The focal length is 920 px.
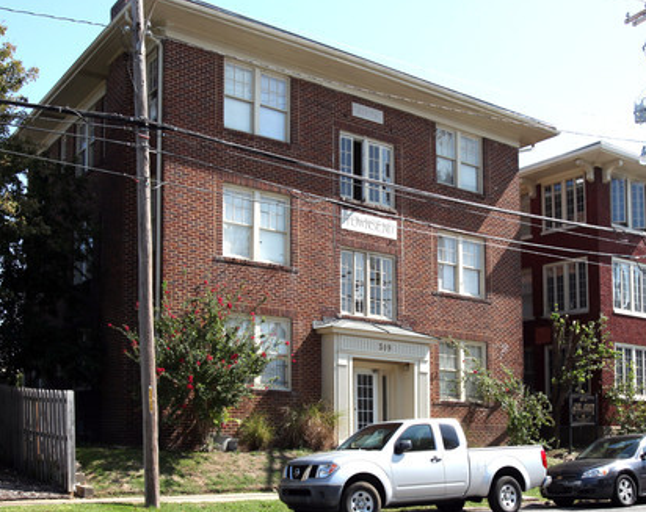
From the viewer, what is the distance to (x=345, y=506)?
45.0 feet

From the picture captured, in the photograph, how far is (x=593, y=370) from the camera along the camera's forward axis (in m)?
30.3

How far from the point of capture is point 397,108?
85.0ft

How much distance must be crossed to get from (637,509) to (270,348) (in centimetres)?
913

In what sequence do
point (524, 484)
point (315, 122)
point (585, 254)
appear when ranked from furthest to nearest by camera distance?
point (585, 254) → point (315, 122) → point (524, 484)

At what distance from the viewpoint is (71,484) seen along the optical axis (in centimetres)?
1656

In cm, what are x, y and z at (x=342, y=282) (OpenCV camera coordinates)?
(52, 70, 2420)

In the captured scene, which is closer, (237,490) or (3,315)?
(237,490)

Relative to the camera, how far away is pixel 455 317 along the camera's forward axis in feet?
86.6

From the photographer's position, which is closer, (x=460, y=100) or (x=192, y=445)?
(x=192, y=445)

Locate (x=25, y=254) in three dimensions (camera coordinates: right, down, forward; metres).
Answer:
(-6.86, -0.02, 21.76)

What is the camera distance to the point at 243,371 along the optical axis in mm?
19345

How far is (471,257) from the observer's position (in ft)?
89.4

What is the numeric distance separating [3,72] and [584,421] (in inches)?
741

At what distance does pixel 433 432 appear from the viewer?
15068mm

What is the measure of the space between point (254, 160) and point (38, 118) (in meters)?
8.28

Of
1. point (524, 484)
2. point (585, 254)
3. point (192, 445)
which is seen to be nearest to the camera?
point (524, 484)

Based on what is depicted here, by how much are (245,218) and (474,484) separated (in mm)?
9870

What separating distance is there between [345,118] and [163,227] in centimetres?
639

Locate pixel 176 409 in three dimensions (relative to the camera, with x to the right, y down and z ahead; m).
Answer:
(-3.11, 3.27, 19.62)

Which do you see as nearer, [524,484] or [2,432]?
[524,484]

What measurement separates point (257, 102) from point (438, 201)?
6316 mm

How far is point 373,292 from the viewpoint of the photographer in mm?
24881
